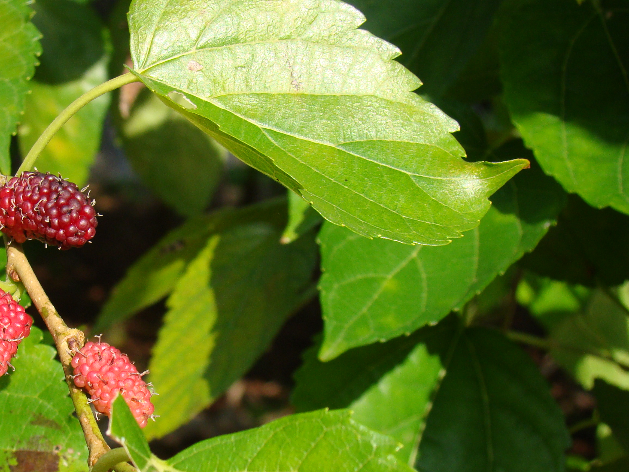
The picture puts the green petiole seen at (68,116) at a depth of 22.0 cm.
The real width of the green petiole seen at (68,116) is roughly 0.2 cm.
